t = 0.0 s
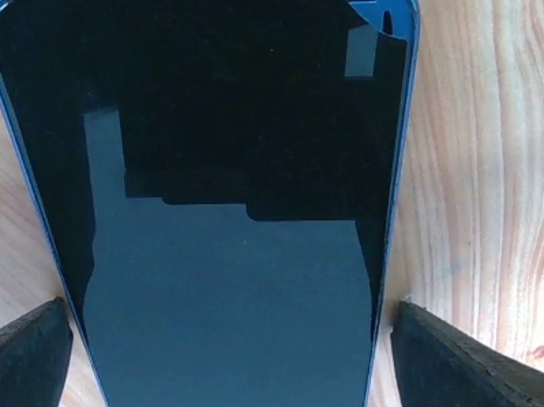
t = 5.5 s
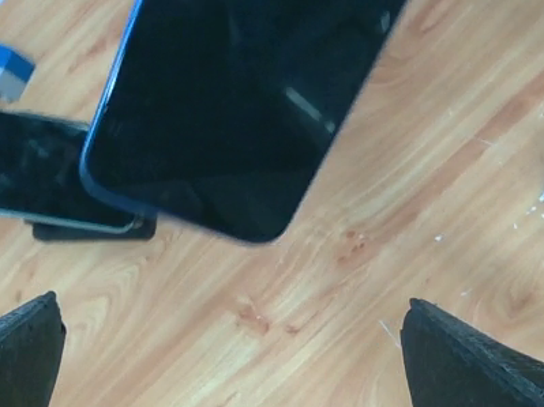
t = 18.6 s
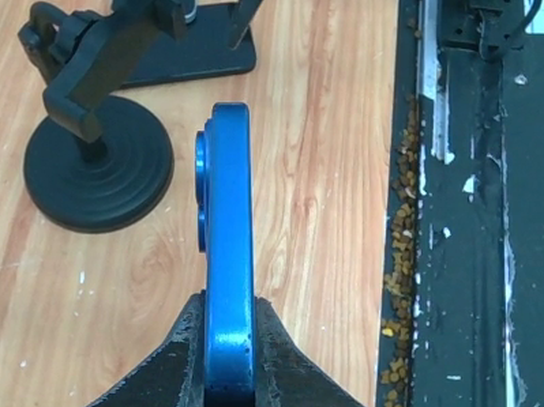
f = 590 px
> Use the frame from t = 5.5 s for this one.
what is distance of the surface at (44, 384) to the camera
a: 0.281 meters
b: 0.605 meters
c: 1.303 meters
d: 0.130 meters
d
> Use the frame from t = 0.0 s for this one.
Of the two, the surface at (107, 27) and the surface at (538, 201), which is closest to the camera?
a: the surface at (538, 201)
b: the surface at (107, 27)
b
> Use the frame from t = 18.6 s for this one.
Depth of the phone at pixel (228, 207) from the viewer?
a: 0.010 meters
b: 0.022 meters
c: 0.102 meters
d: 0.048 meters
c
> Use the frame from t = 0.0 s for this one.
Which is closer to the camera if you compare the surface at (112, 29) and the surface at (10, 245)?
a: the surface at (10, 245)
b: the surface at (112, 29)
b
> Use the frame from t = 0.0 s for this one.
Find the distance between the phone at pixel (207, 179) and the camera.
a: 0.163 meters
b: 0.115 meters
b
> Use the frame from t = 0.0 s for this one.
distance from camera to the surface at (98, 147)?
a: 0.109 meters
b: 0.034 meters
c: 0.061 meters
a
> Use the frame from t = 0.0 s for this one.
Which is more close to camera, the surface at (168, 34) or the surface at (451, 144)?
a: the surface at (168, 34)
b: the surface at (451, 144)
a
